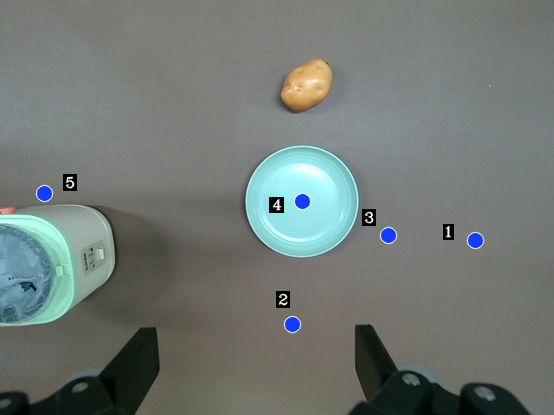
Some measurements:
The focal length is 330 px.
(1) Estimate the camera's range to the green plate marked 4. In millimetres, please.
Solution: 598 millimetres.
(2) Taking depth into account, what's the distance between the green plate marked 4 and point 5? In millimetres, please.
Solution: 475 millimetres.
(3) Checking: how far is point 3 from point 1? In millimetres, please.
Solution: 164 millimetres.
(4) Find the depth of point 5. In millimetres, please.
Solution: 609 millimetres.
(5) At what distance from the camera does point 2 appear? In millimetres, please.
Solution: 641 millimetres.
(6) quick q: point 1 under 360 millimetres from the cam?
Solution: No.
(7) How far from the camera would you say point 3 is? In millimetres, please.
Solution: 615 millimetres.
